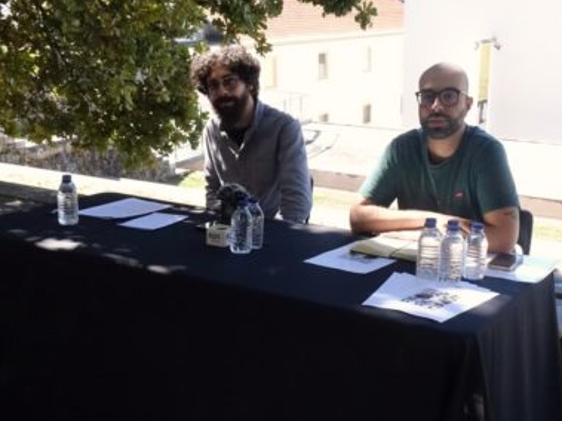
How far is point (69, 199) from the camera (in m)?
2.81
